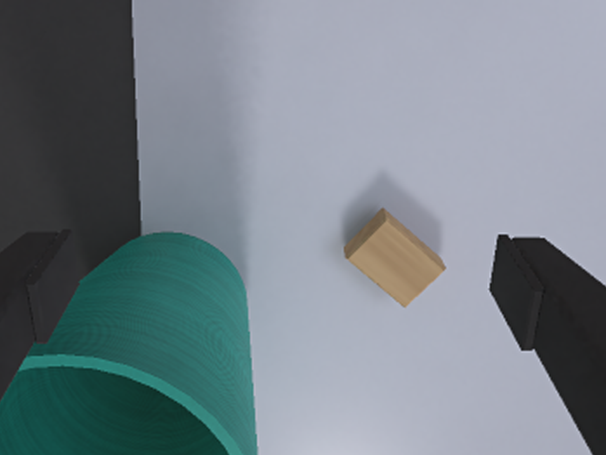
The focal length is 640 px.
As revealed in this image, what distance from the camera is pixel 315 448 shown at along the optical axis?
0.965 feet

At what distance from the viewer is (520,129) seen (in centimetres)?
24.2

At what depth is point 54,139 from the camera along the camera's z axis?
246 mm

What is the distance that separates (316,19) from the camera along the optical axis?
0.23m

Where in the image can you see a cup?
(118,445)

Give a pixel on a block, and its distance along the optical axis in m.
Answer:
[393, 257], 0.248 m

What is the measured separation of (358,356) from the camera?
0.28 meters

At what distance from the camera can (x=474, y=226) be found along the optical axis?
256 mm
